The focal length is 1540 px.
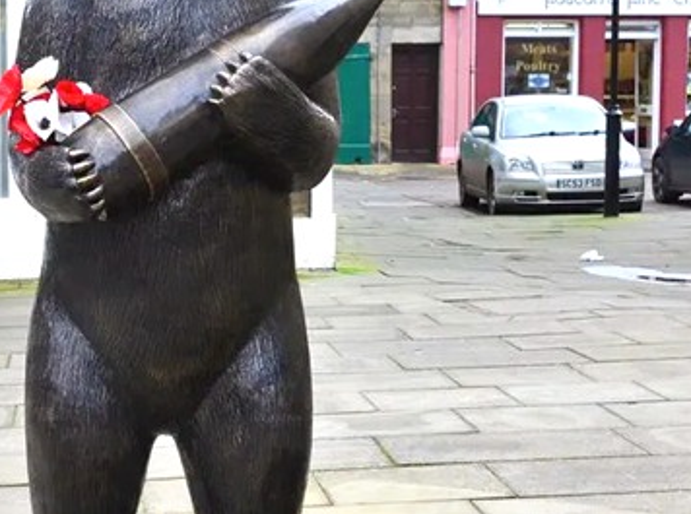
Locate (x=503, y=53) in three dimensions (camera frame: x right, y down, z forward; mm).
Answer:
(2946, -3816, 29267)

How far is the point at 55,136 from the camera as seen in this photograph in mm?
2928

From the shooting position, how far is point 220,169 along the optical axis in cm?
306

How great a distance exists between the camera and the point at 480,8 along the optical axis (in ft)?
95.1

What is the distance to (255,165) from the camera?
3.09 meters

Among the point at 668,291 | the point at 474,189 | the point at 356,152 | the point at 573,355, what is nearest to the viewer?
the point at 573,355

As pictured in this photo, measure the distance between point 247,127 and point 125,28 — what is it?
35 centimetres

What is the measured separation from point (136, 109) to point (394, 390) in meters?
4.41

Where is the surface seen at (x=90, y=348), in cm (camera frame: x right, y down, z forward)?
(-52, 19, 312)

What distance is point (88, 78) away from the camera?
3087mm

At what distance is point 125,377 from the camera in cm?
312

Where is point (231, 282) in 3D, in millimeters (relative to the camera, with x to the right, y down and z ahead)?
(-229, 51, 3103)

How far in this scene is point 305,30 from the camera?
9.96 feet

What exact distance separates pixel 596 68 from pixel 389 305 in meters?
20.1

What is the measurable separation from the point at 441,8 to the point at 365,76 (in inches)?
76.5

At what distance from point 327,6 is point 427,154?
88.5ft

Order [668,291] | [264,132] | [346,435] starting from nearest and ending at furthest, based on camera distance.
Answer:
[264,132] < [346,435] < [668,291]

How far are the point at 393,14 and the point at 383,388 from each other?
22.6 metres

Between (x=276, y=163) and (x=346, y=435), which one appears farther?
(x=346, y=435)

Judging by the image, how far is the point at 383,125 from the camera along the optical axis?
29508 mm

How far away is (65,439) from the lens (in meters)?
3.12

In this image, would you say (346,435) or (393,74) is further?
(393,74)
